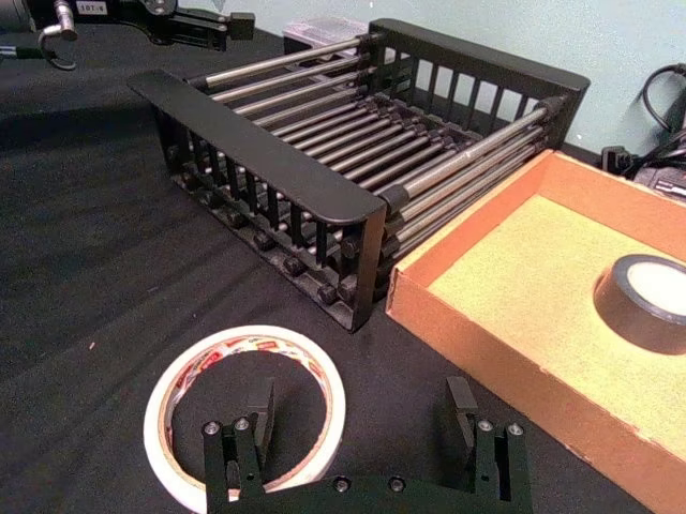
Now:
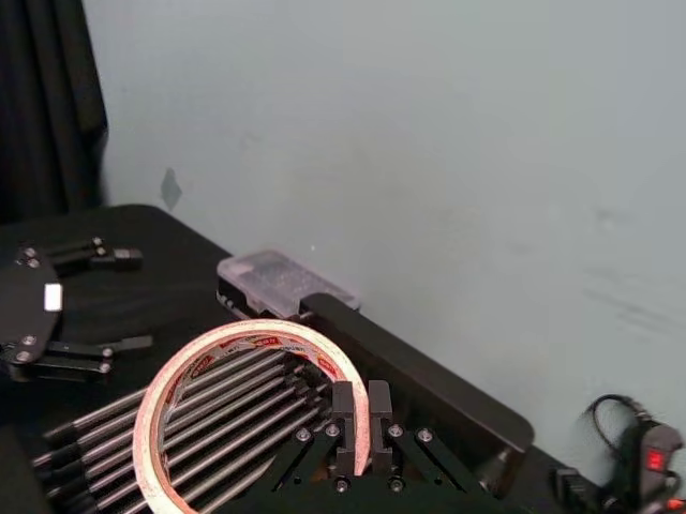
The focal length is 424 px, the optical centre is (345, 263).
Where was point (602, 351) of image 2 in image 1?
[664, 21]
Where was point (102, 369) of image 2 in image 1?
[220, 29]
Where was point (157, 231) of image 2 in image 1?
hidden
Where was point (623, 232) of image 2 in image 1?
out of view
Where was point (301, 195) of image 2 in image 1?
out of view
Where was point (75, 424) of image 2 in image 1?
[205, 81]
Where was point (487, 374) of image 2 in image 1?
hidden
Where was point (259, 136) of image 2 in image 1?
out of view
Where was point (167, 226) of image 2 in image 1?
hidden
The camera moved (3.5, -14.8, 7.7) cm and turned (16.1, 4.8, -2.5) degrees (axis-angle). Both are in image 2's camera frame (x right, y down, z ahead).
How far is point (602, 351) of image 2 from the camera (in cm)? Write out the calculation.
Same point in image 1: (664, 21)
Lens distortion: small
Without the rotation = (664, 21) rotated by (-16.1, -4.8, 2.5) degrees = (590, 179)
Parallax in y = 179 − 351 = -172 px
Pixels from centre = 179 − 263 = -84 px
Depth = (focal length × move down − pixels from centre × move ahead) / parallax = (424 × (-14.8) − (-84) × 7.7) / (-172) = (-6275.2 − (-646.8)) / (-172) = -5628.4 / (-172) = 32.7 cm
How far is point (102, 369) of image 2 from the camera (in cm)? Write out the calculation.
Same point in image 1: (220, 29)
Lens distortion: small
Without the rotation = (220, 29) rotated by (-16.1, -4.8, 2.5) degrees = (203, 158)
Parallax in y = 158 − 369 = -211 px
Pixels from centre = 158 − 263 = -105 px
Depth = (focal length × move down − pixels from centre × move ahead) / parallax = (424 × (-14.8) − (-105) × 7.7) / (-211) = (-6275.2 − (-808.5)) / (-211) = -5466.7 / (-211) = 25.9 cm
